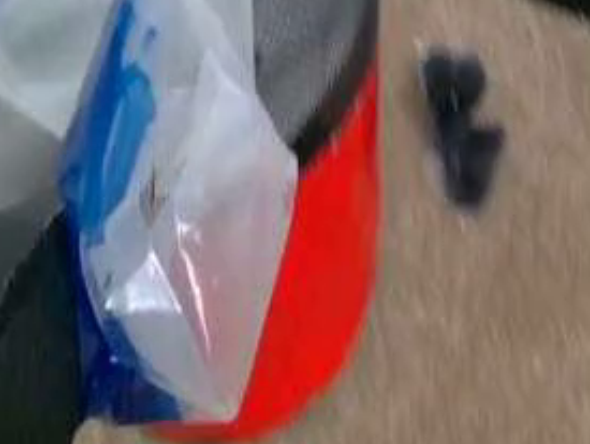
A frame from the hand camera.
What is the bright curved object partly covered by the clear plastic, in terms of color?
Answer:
Bright red
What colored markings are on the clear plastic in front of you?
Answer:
Blue printed areas
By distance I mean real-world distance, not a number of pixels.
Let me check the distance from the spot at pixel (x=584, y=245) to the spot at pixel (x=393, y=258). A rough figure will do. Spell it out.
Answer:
twelve centimetres
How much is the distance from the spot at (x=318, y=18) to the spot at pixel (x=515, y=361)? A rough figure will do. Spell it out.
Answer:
twenty-two centimetres
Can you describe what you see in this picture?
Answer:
A crinkled, see-through plastic bag with blue areas is in front of a red and dark gray object, with a small dark item lying on a tan, carpet-like surface to the right.
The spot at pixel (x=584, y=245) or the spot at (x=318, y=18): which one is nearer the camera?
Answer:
the spot at (x=318, y=18)
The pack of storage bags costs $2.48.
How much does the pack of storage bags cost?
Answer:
$2.48
